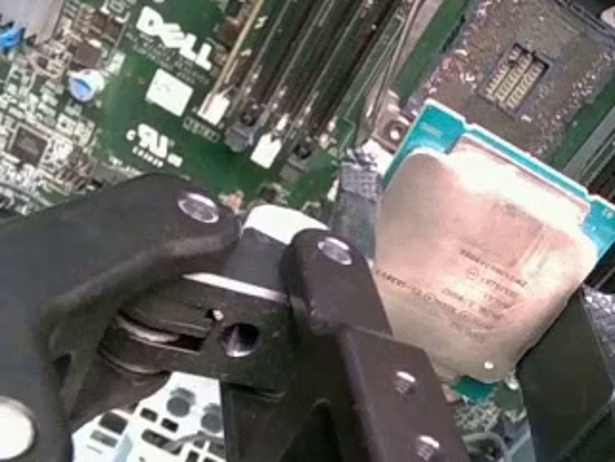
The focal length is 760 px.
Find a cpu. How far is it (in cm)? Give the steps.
Position in the image: (495, 240)
Edge pixels: (380, 200), (561, 308)
Span in the image = √((561 − 380)² + (308 − 200)²) = 211 px
Physical span ≈ 4.1 cm
Distance = focal length × physical span ÷ span in the image = 760 × 4.1 ÷ 211 = 14.8 cm
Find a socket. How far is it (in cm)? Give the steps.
Position in the image: (533, 46)
Edge pixels: (457, 32), (579, 118)
Span in the image = √((579 − 457)² + (118 − 32)²) = 149 px
Physical span ≈ 4.9 cm
Distance = focal length × physical span ÷ span in the image = 760 × 4.9 ÷ 149 = 25.0 cm
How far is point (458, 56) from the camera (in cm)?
24.4
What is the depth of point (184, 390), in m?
0.345
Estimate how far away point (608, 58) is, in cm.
24.3
